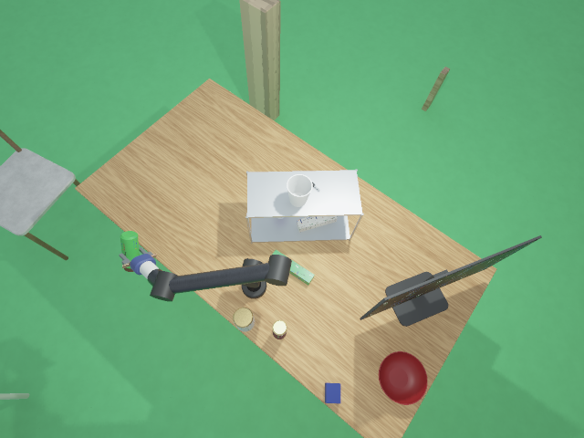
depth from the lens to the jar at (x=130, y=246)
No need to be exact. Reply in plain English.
The range from the camera to the jar at (x=130, y=246) is 133 cm.
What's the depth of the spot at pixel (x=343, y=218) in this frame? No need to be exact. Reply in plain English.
The range from the camera to the spot at pixel (x=343, y=218) is 162 cm.
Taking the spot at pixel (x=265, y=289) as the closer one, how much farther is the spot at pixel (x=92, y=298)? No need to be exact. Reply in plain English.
The extra depth of the spot at pixel (x=92, y=298) over the spot at pixel (x=265, y=289) is 81 cm.
